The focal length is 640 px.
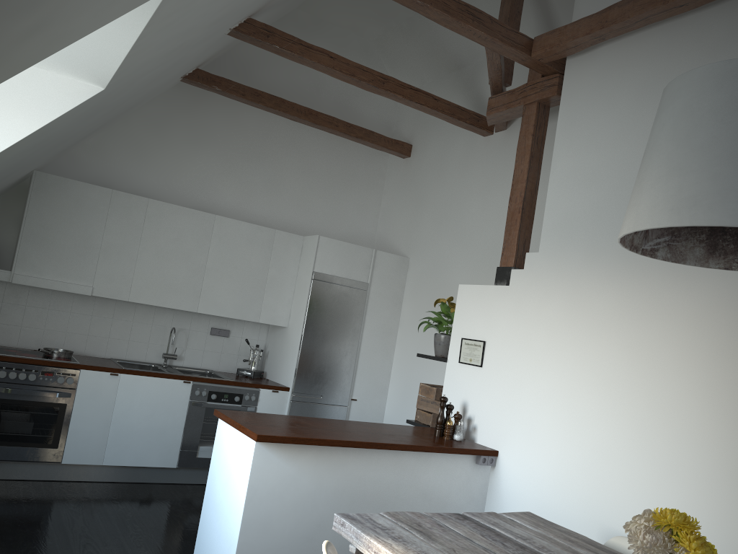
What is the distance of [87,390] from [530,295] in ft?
11.4

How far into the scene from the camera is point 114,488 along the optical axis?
5.02 meters

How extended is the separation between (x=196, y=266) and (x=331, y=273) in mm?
1255

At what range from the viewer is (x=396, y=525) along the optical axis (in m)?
2.56

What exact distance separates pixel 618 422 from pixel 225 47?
454 centimetres

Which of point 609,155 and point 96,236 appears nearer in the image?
point 609,155

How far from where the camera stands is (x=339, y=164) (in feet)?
23.0

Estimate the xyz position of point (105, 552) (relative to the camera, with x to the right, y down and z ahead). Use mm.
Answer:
(-1550, 1622, 3761)

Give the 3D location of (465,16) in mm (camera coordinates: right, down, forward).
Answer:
(592, -1602, 3930)

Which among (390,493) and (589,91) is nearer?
(390,493)

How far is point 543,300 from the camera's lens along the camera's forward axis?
4.06m

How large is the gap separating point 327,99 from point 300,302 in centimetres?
234

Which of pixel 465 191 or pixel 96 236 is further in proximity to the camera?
pixel 465 191

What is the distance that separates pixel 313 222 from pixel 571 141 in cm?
335

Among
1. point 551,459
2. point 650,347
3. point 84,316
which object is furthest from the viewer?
point 84,316

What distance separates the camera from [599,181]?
385 centimetres

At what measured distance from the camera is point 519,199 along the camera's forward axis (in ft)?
14.6

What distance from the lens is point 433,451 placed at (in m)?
3.86

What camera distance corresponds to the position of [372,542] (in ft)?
7.63

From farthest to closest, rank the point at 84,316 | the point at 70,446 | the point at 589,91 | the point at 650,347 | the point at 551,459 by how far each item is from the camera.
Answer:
the point at 84,316, the point at 70,446, the point at 589,91, the point at 551,459, the point at 650,347

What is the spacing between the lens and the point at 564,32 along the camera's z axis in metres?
3.99

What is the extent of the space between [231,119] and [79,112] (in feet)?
9.15

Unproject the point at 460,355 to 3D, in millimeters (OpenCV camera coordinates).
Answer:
(659, 571, 4621)
